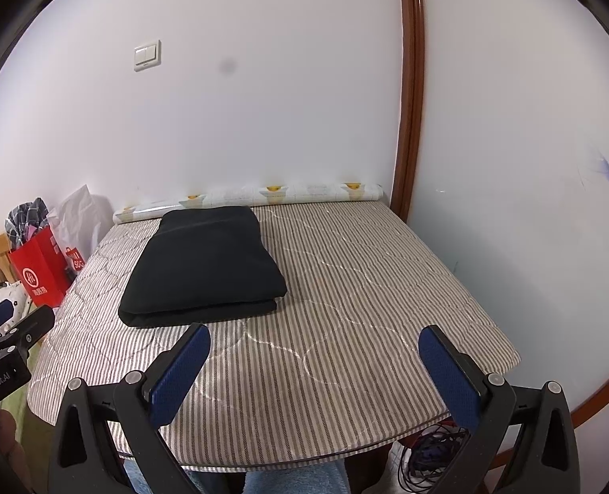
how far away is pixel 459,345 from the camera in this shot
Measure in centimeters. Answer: About 30.3 cm.
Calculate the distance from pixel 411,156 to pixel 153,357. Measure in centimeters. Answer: About 84.8 cm.
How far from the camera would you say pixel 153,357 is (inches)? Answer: Around 11.3 in.
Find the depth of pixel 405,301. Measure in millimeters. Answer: The camera is 396 mm from pixel 405,301.
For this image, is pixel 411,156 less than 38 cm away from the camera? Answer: no
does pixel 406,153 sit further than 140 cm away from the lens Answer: no
